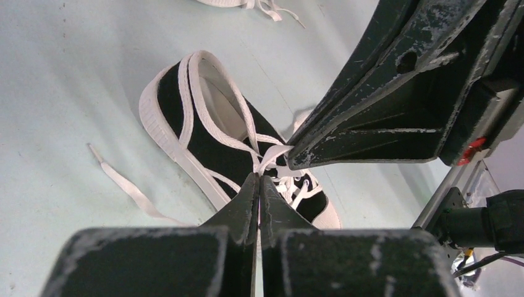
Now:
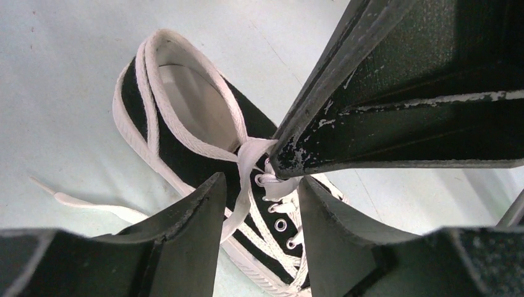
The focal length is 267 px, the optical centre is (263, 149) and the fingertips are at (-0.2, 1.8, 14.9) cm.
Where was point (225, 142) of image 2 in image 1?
[235, 134]
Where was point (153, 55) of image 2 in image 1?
[196, 69]
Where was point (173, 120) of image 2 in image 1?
[207, 119]
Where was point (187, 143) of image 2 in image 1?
[217, 136]
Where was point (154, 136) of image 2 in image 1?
[188, 130]
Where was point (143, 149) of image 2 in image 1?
[170, 141]
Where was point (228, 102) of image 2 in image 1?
[243, 108]
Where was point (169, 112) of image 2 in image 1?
[204, 112]
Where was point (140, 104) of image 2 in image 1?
[179, 105]
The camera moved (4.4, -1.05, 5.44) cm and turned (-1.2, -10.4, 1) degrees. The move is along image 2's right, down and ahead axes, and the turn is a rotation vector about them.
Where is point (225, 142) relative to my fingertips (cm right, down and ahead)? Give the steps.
In image 1: (235, 134)
Lens distortion: small
With the camera's turn undone = (235, 134) rotated by (1.2, 10.4, -1) degrees = (283, 128)
Disparity in x = 283 − 225 = 58 px
Pixels from centre = 283 − 263 = 20 px
Depth = (focal length × move right − pixels from centre × move ahead) ÷ disparity = (267 × 4.4 − 20 × 5.44) ÷ 58 = (1174.8 − 108.8) ÷ 58 = 1066 ÷ 58 = 18.4 cm
Right of the camera = (x − centre x) × depth ÷ focal length = (225 − 263) × 18.4 ÷ 267 = -2.6 cm
Down from the camera = (y − centre y) × depth ÷ focal length = (142 − 149) × 18.4 ÷ 267 = -0.5 cm
Offset = (right, down, depth) − fingertips = (-2.6, -0.5, 18.4) − (-0.2, 1.8, 14.9) = (-2.4, -2.3, 3.5) cm
Between the fingers? no
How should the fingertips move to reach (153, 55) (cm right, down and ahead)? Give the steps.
In image 1: (196, 69)
Lens distortion: small
With the camera's turn undone = (196, 69) rotated by (1.2, 10.4, -1) degrees = (244, 66)
Disparity in x = 244 − 153 = 91 px
Pixels from centre = 244 − 263 = -19 px
Depth = (focal length × move right − pixels from centre × move ahead) ÷ disparity = (267 × 4.4 − (-19) × 5.44) ÷ 91 = (1174.8 − (-103.36)) ÷ 91 = 1278.16 ÷ 91 = 14.0 cm
Right of the camera = (x − centre x) × depth ÷ focal length = (153 − 263) × 14.0 ÷ 267 = -5.8 cm
Down from the camera = (y − centre y) × depth ÷ focal length = (55 − 149) × 14.0 ÷ 267 = -4.9 cm
Offset = (right, down, depth) − fingertips = (-5.8, -4.9, 14.0) − (-0.2, 1.8, 14.9) = (-5.6, -6.7, -0.9) cm
Between the fingers? no
